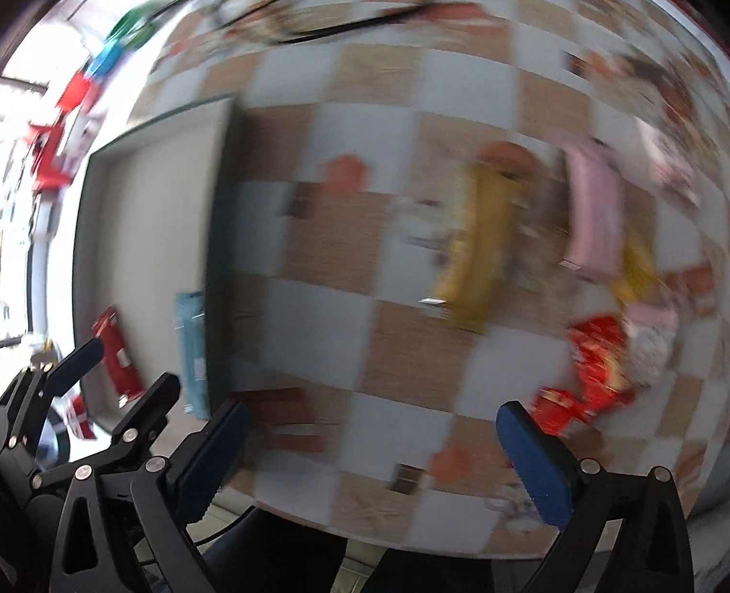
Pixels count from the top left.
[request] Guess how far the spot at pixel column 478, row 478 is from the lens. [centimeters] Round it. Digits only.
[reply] 17
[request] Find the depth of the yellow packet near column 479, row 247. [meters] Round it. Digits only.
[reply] 0.15
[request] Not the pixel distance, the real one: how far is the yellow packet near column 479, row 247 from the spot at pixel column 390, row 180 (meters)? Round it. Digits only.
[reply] 0.07
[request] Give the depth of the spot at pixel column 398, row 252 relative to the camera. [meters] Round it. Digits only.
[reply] 0.17
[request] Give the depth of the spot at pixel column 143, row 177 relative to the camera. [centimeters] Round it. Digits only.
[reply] 20
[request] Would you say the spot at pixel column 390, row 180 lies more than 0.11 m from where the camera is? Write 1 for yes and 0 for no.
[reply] 1
